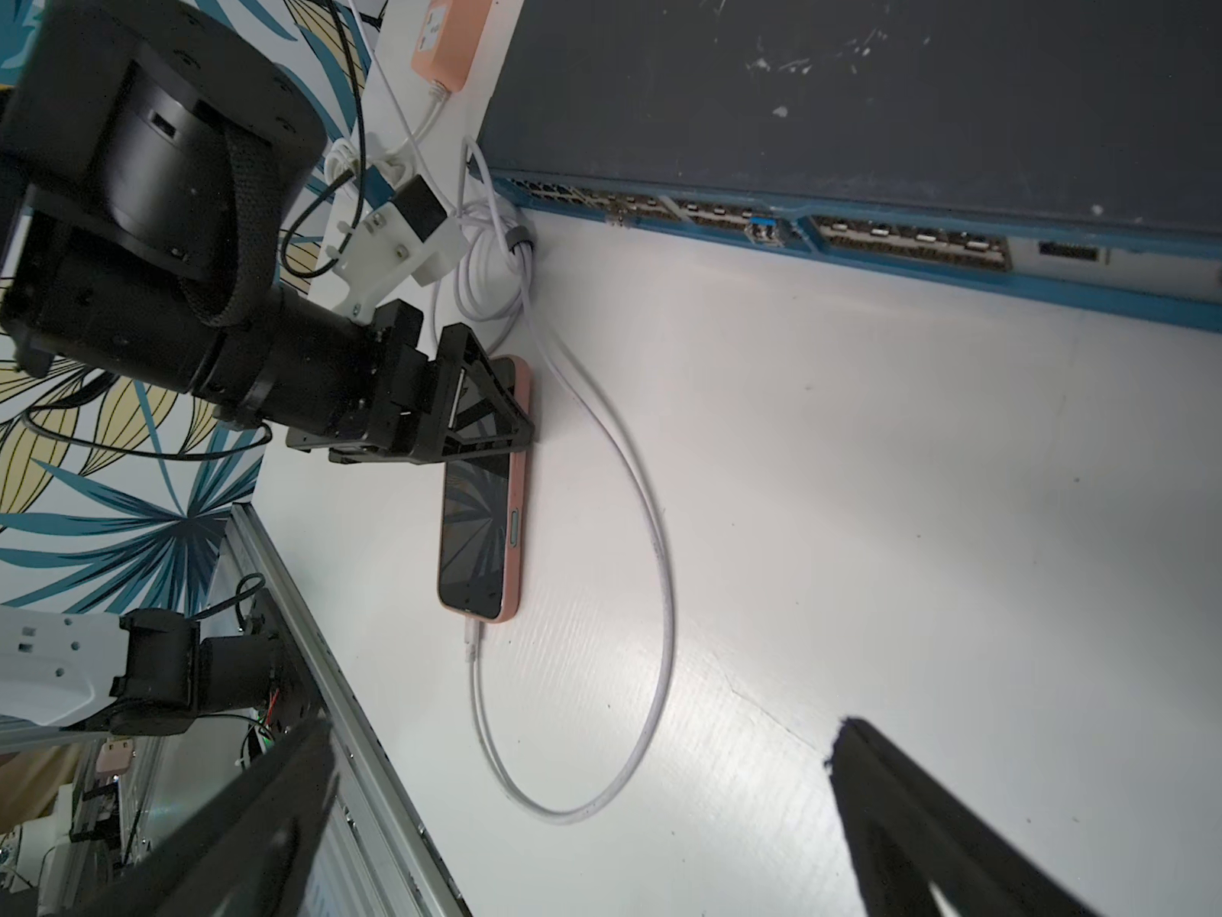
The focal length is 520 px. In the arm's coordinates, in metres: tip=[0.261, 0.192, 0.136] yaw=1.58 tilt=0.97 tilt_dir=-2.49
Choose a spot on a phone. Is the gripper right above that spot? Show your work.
Phone: at (481, 533)
Spot straight below the gripper: (811, 674)
Offset right in the image ≈ -0.186 m
Offset up in the image ≈ 0.061 m
Image right, in the arm's axes = (cos(yaw), sin(yaw)) = (cos(1.58), sin(1.58)) = (-0.009, 1.000)
Image up, in the arm's axes = (-sin(yaw), cos(yaw)) = (-1.000, -0.009)
Move = offset right × image right + offset up × image up = -0.186 × (-0.009, 1.000) + 0.061 × (-1.000, -0.009) = (-0.059, -0.187) m
Target = tip + move = (0.261, 0.192) + (-0.059, -0.187) = (0.202, 0.005) m
Length of the move = √((-0.059)² + (-0.187)²) = 0.196 m
Lined up (within 0.02 m)? 0.196 ≥ 0.02, so no
